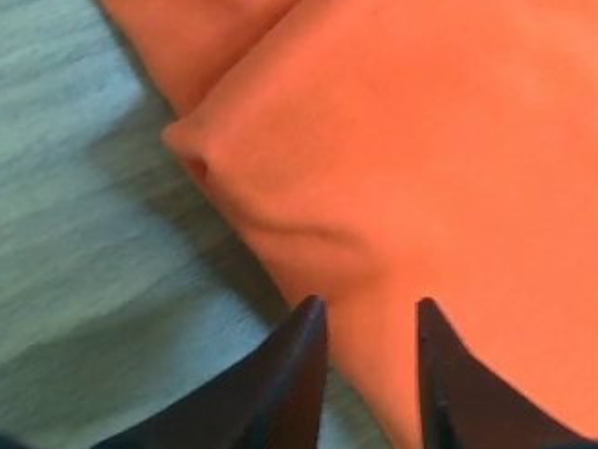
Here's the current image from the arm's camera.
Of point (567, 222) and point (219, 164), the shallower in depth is point (219, 164).
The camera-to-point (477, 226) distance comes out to 6.8 inches.
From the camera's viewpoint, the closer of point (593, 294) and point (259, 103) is point (259, 103).
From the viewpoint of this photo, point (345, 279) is 6.3 inches away.
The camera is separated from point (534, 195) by 7.0 inches.
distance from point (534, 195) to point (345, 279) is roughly 2.2 inches
